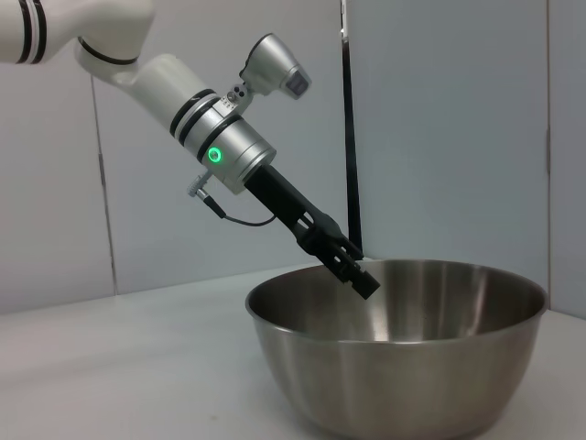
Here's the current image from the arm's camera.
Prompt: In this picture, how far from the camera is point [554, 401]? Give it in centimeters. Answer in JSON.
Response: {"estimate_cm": 43.3}

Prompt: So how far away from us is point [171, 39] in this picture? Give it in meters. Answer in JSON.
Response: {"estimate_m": 0.814}

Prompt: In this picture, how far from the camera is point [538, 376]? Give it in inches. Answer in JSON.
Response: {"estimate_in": 18.9}

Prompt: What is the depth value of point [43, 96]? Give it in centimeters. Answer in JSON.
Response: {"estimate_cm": 75.0}

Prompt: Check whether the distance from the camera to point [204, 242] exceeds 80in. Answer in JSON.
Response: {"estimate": false}

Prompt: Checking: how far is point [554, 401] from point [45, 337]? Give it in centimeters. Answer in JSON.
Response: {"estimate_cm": 54.0}

